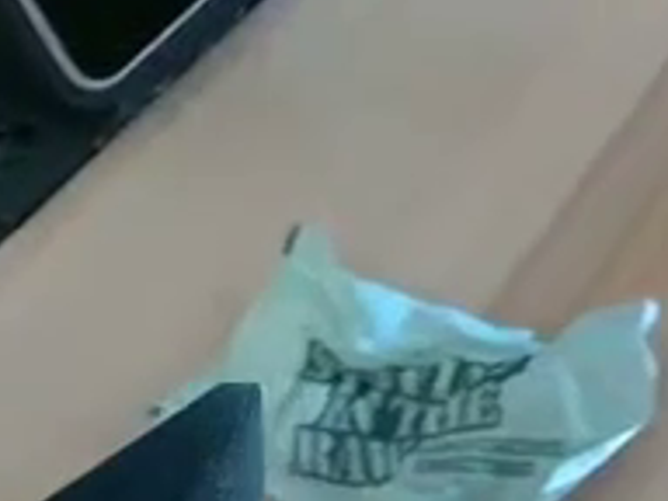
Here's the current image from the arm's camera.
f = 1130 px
Which is farther out, point (266, 106) or point (544, 273)?
Answer:
point (266, 106)
Compute the depth of point (280, 175) in camera coordinates. Give it in cm. Just the number.
Answer:
16.7
Please determine how far apart point (544, 273) and point (516, 88) are. Give it in cm. Just the number.
Answer:
3.3
Tell me how far into the scene point (537, 394) sits, measured from the camera. Give it in cm. Just the number.
Answer:
12.9
So how far away from us is point (99, 454) in this picture in cm? Just the number.
Answer:
14.6
